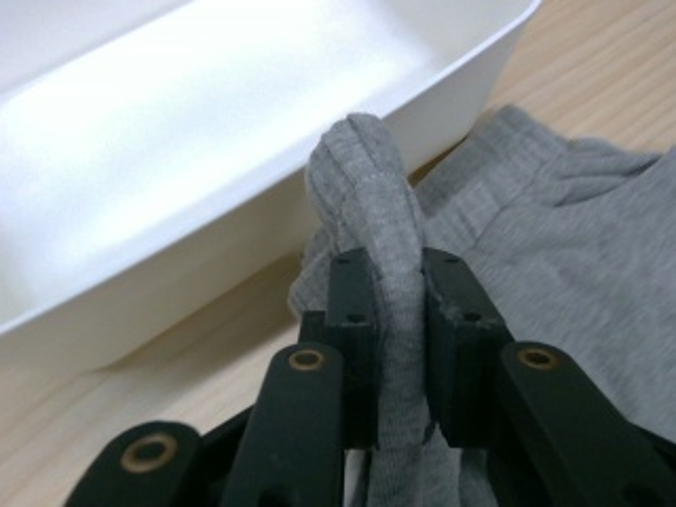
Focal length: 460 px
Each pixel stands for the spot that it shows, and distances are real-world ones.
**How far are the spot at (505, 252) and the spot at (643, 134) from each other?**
0.121 metres

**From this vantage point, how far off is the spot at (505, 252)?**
0.225 metres

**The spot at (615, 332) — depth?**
0.209 metres

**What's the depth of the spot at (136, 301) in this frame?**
0.167 metres

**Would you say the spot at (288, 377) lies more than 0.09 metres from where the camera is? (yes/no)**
no

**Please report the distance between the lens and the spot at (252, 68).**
0.283 metres

